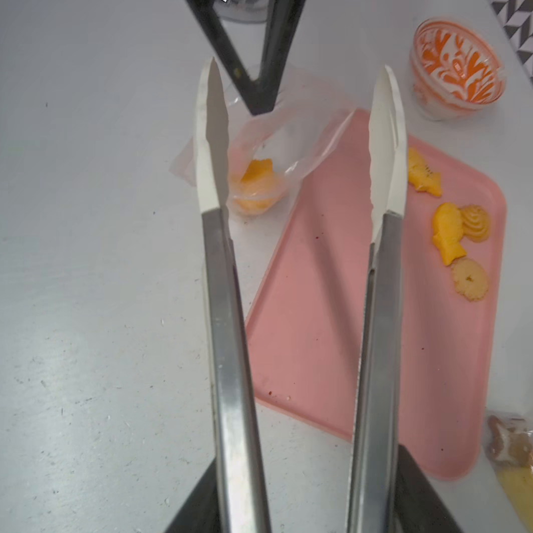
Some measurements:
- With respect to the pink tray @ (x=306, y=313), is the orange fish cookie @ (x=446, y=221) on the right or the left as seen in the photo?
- Right
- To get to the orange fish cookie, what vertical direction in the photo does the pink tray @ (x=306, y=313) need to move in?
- Up
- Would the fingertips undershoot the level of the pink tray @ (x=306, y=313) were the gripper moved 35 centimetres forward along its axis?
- No
